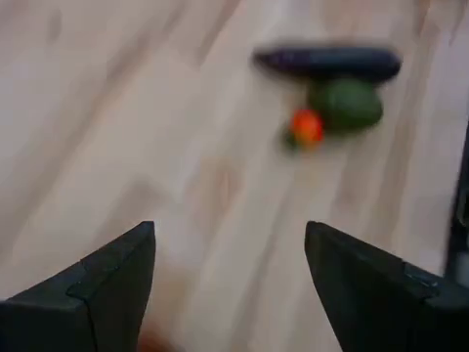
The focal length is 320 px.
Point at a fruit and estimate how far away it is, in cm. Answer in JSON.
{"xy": [344, 99], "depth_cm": 29.0}
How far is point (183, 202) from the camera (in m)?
0.27
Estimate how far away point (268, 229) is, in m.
0.28
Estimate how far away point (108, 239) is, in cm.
24.6
